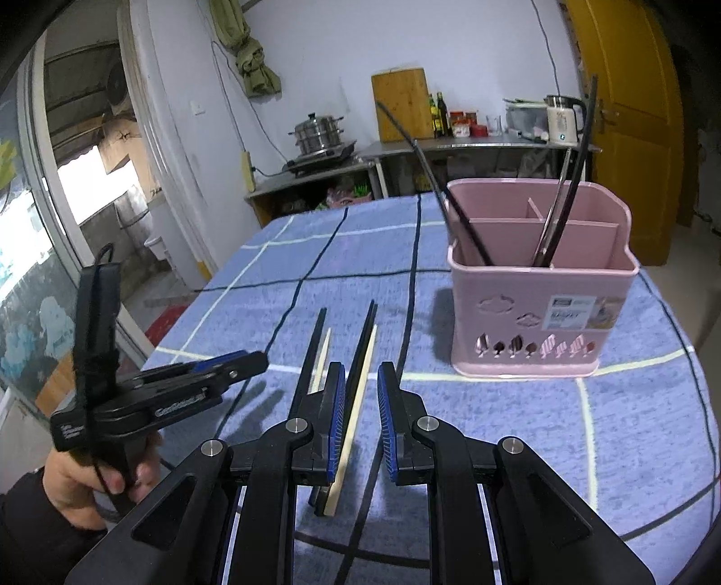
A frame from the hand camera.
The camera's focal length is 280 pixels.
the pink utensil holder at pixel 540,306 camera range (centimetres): 16
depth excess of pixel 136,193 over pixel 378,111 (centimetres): 91
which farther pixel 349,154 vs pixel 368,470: pixel 349,154
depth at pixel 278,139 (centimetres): 153
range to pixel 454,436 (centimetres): 7
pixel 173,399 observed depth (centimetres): 12
